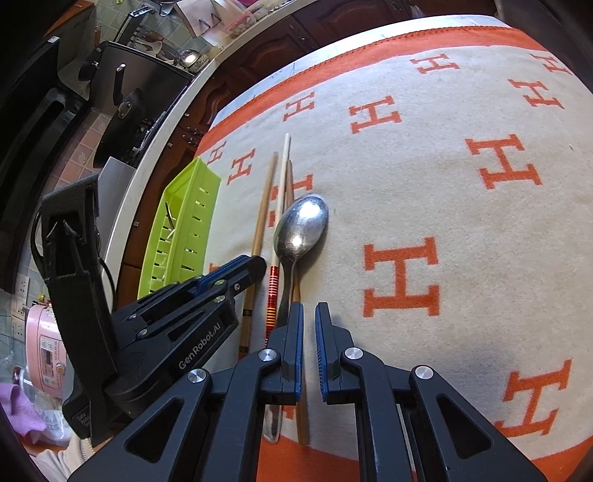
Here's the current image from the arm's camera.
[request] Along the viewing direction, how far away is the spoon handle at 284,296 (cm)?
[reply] 16.4 cm
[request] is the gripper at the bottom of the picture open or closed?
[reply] slightly open
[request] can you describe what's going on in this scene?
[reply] a black gripper is reaching over a table covered with a pale cloth that has an orange border and orange h patterns. a metal spoon and some chopsticks lie on the cloth next to a lime green basket, and another black gripper is in view on the left. behind the table there's a kitchen counter with a stove and some cookware.
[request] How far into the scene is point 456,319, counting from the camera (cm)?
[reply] 9.8 cm
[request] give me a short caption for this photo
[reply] two black grippers over a spoon and chopsticks on an orange-patterned cloth in a kitchen.
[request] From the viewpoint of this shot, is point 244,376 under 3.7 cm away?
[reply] no
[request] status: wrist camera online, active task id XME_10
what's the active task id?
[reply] the active task id is XME_10.
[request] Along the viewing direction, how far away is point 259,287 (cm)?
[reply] 18.4 cm
